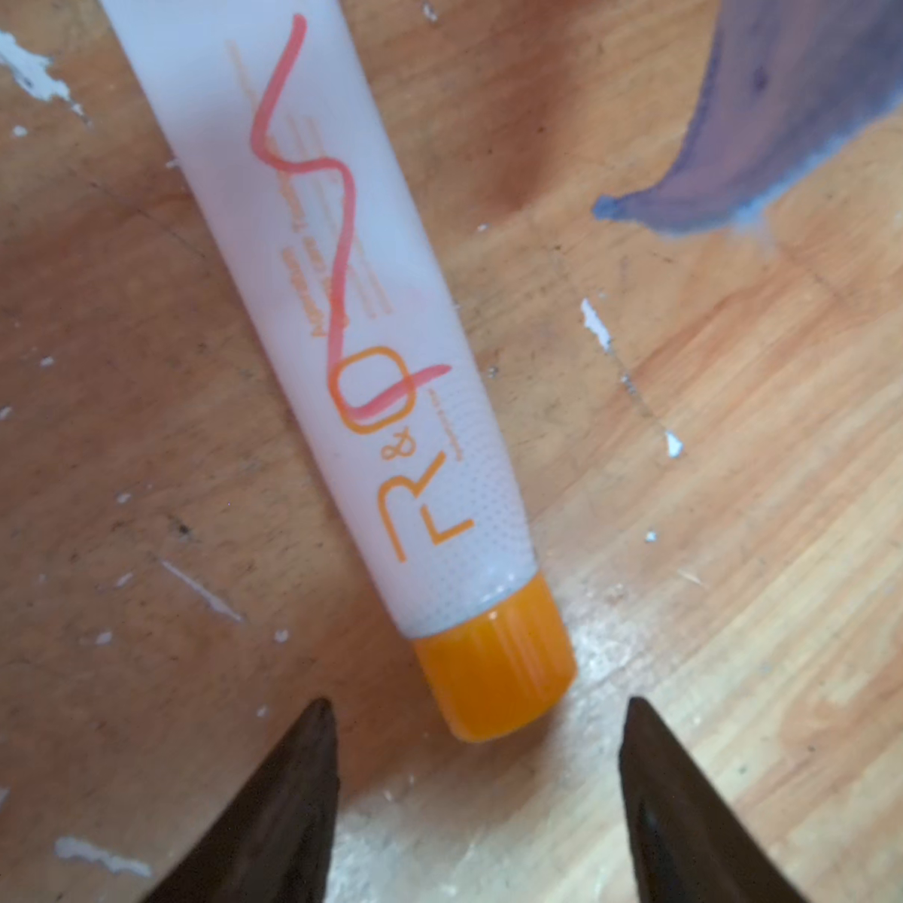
Question: How much more forward travel do the fingers need to be level with the tube at (250, 73) in mm?
Answer: About 52 mm.

Question: How much more forward travel do the fingers need to be level with the red squiggle at (395, 393) in mm?
Answer: About 26 mm.

Question: left/right distance from the fingertips to the red squiggle at (395, 393)
I need it in mm.
Answer: Left: 14 mm.

Question: Which way should the end effector shift to line up with the tube at (250, 73), left or right?
Answer: Left.

Question: In this camera frame, is the tube at (250, 73) above or below where the gripper is pointing, i.e. should it move up or down?
Answer: Up.

